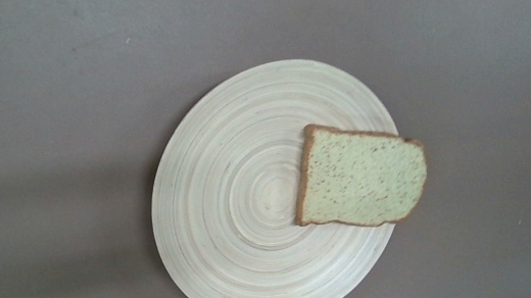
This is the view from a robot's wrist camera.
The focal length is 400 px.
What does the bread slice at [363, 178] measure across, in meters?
roughly 0.141 meters

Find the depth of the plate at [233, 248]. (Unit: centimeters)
roughly 44.9 centimeters

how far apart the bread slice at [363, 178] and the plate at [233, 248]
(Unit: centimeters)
roughly 16.6 centimeters

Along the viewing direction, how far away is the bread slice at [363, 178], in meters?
roughly 0.444 meters

